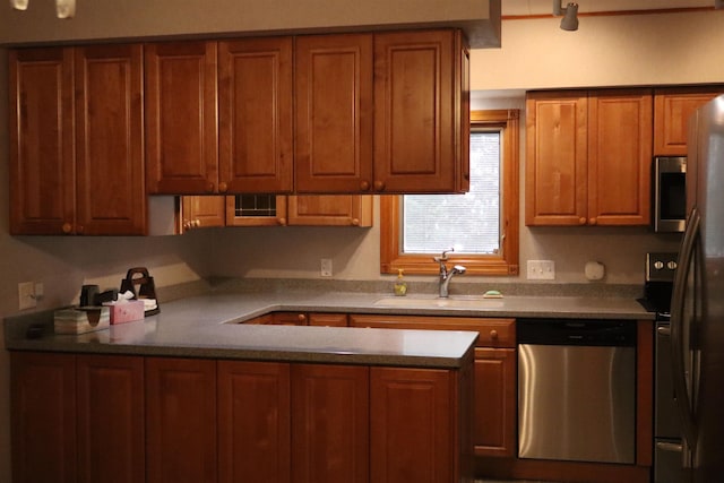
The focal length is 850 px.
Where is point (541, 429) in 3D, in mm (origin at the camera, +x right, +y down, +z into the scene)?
(983, 1029, 4668)

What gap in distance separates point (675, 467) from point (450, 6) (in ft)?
8.99

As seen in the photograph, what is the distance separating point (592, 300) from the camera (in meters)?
5.07

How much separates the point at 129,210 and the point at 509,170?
8.18 feet

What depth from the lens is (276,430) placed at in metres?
3.40

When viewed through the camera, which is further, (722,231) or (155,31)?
(155,31)

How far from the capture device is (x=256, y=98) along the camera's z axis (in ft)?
11.8

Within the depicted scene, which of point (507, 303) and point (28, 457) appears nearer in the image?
point (28, 457)

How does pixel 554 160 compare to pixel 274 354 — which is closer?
pixel 274 354

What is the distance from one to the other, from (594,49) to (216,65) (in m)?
2.26

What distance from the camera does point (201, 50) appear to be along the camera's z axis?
3.63 m

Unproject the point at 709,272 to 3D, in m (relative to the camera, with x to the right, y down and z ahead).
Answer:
(1.03, 0.09, 2.53)

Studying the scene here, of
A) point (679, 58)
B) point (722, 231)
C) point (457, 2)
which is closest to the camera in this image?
point (722, 231)

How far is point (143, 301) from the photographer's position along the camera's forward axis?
428cm

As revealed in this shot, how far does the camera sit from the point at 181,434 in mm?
3486

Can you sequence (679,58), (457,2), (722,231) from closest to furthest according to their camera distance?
(722,231)
(457,2)
(679,58)

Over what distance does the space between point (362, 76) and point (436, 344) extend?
3.72ft

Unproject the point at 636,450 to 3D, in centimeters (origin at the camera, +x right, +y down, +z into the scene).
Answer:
(146, 111, 452)

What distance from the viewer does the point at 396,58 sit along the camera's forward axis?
3453 mm

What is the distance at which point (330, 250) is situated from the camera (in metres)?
5.57

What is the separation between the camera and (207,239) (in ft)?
18.7

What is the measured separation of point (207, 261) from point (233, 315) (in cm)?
142

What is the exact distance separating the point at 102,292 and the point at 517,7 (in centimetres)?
267
